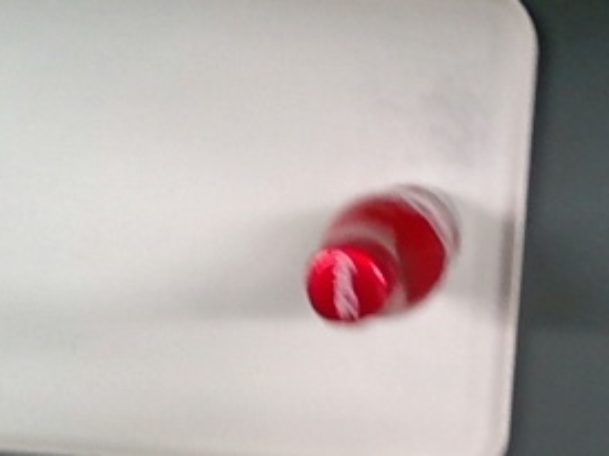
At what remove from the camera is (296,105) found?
0.46 meters

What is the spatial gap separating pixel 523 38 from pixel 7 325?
1.043ft

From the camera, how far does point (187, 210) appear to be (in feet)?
1.55

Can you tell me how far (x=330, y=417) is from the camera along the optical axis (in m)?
0.47

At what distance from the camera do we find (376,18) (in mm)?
444

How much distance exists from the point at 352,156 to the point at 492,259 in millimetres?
90

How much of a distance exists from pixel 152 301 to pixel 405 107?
0.17 metres

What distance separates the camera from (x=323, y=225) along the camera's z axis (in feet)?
1.51

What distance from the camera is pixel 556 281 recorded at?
43.5 cm

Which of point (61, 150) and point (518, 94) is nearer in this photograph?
point (518, 94)

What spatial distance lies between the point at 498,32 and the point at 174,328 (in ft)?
0.76

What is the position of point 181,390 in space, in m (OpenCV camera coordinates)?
(-0.066, 0.090, 0.484)

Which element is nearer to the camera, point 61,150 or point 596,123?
point 596,123

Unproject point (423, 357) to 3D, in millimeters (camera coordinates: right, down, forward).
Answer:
(64, 69, 453)

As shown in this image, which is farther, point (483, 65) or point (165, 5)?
point (165, 5)

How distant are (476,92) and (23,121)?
0.785 ft

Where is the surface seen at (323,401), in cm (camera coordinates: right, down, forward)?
(1.1, 9.5, 46.7)

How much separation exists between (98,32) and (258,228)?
0.13m

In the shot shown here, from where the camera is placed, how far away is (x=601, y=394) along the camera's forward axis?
1.427 feet

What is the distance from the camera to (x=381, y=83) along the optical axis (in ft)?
1.46

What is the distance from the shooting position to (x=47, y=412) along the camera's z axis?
502 mm
